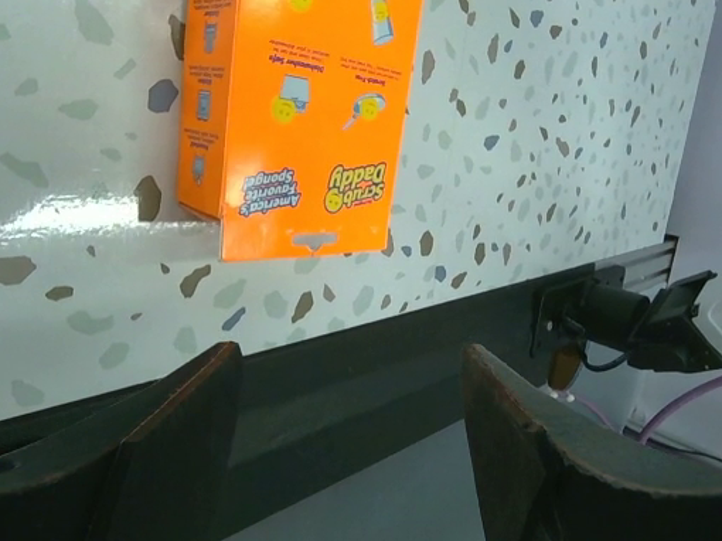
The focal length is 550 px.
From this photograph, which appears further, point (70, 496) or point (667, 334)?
point (667, 334)

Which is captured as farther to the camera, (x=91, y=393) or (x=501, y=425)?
(x=91, y=393)

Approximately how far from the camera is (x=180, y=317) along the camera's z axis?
27.6 cm

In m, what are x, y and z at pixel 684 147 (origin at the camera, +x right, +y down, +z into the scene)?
(0.451, -0.171, 0.745)

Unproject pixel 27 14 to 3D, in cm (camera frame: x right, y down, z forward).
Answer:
(-12.1, -9.3, 20.0)

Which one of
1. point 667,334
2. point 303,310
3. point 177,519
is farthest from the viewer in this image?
point 667,334

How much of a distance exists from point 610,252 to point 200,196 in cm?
53.5

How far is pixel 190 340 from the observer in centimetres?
28.3

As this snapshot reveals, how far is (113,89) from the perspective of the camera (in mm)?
227

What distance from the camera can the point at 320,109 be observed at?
0.806ft

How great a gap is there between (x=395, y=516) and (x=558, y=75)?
0.389 m

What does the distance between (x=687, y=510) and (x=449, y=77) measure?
0.353 metres

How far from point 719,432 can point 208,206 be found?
2.691 ft

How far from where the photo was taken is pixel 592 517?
61 millimetres

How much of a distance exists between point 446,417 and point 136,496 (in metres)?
0.401

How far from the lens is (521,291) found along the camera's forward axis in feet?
1.650

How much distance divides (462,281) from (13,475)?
389 mm

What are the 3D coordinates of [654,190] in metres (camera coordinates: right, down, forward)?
(0.373, -0.102, 0.683)

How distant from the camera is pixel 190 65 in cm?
23.6

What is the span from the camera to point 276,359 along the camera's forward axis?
0.324 metres

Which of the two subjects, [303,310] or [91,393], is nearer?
[91,393]

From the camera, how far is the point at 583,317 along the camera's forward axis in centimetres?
55.8

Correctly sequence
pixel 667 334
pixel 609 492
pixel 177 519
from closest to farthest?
pixel 609 492 → pixel 177 519 → pixel 667 334
